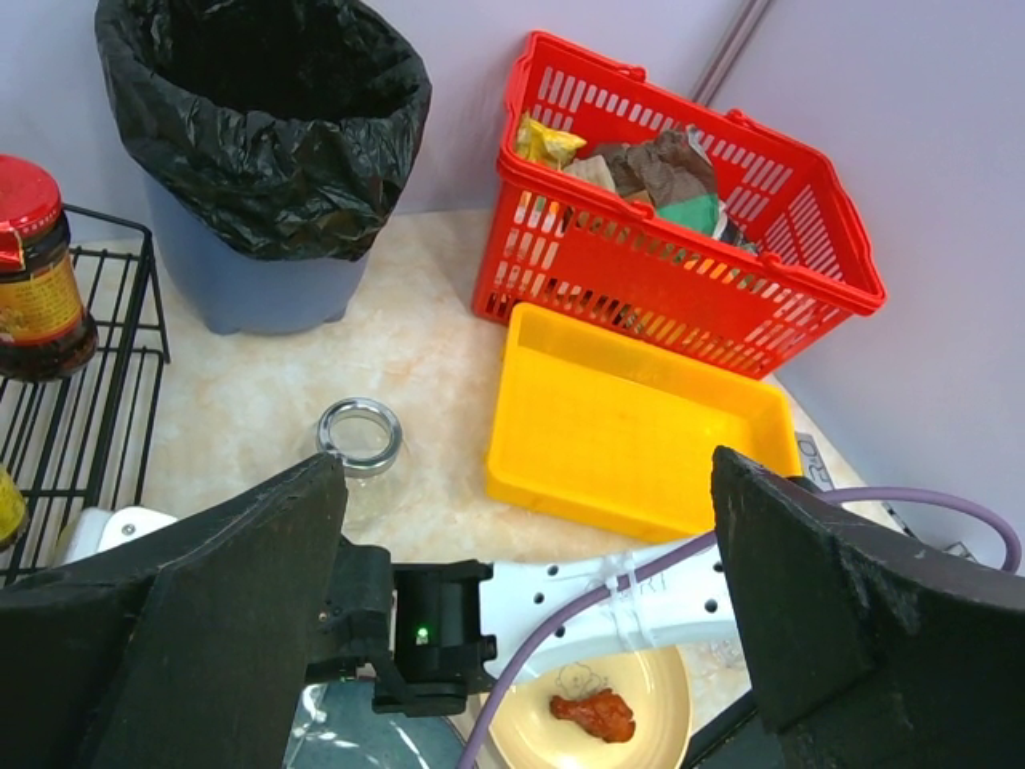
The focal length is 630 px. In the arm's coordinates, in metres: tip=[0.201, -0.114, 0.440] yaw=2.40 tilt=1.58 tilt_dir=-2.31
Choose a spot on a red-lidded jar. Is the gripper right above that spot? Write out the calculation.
Red-lidded jar: at (48, 329)
Where the gripper would land: (341, 768)
Offset right in the image ≈ -0.233 m
Offset up in the image ≈ 0.186 m
Image right, in the arm's axes = (cos(yaw), sin(yaw)) = (cos(2.40), sin(2.40)) = (-0.737, 0.675)
Image up, in the arm's axes = (-sin(yaw), cos(yaw)) = (-0.675, -0.737)
Move = offset right * image right + offset up * image up = -0.233 * (-0.737, 0.675) + 0.186 * (-0.675, -0.737) = (0.046, -0.294) m
Target = tip + move = (0.201, -0.114) + (0.046, -0.294) = (0.247, -0.408) m
Distance to move = sqrt(0.046^2 + (-0.294)^2) = 0.298 m
Lined up (within 0.02 m)? 0.298 >= 0.02, so no
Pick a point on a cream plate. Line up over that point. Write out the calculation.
Cream plate: at (532, 737)
Where the gripper would land: (341, 768)
Offset right in the image ≈ 0.149 m
Offset up in the image ≈ 0.032 m
Image right, in the arm's axes = (cos(yaw), sin(yaw)) = (cos(2.40), sin(2.40)) = (-0.737, 0.675)
Image up, in the arm's axes = (-sin(yaw), cos(yaw)) = (-0.675, -0.737)
Move = offset right * image right + offset up * image up = 0.149 * (-0.737, 0.675) + 0.032 * (-0.675, -0.737) = (-0.131, 0.077) m
Target = tip + move = (0.201, -0.114) + (-0.131, 0.077) = (0.070, -0.037) m
Distance to move = sqrt((-0.131)^2 + 0.077^2) = 0.152 m
Already lined up (within 0.02 m)? 0.152 >= 0.02, so no
